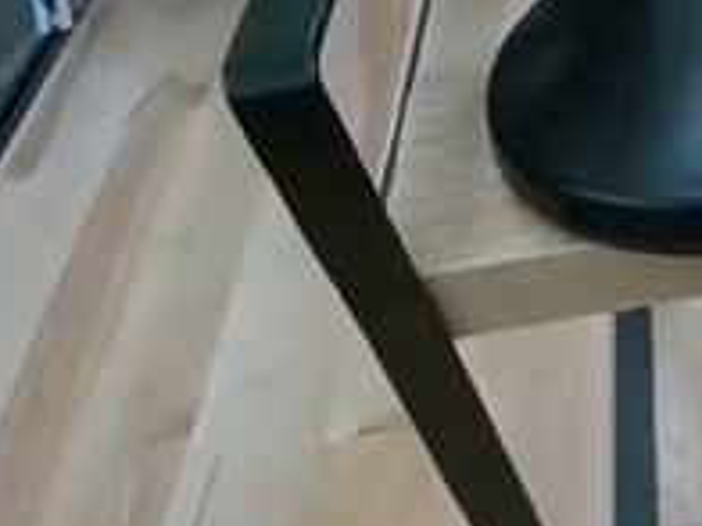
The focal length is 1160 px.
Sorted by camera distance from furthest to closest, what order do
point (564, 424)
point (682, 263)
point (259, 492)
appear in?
point (259, 492) > point (564, 424) > point (682, 263)

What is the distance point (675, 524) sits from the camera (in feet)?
0.904

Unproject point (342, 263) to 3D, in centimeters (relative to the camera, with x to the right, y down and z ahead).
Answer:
(0.0, 0.0, 14.4)

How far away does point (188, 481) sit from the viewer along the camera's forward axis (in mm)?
360

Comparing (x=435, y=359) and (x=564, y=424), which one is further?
(x=564, y=424)

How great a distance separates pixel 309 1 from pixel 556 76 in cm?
3.0

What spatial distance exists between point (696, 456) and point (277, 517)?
0.119 meters

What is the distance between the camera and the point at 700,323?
32.2 cm

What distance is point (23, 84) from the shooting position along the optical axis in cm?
61.5

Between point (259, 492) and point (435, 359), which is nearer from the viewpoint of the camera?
point (435, 359)

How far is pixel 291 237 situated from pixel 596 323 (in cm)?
13.3

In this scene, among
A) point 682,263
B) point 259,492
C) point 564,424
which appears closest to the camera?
point 682,263

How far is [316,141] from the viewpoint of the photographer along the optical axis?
13.5cm

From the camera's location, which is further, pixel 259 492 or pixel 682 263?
pixel 259 492

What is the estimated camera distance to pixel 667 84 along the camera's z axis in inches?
5.21

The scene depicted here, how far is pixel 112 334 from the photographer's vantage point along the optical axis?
1.419ft

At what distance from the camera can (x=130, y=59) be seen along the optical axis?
59.3cm

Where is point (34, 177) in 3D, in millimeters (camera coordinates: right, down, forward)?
(-127, -33, 541)

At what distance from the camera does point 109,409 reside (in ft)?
1.317

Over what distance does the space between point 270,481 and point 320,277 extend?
0.284ft

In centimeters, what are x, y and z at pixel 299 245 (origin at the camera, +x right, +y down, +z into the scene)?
(-1.6, -0.5, 42.9)

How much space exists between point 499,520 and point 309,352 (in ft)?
0.693

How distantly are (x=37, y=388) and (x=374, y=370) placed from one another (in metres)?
0.126
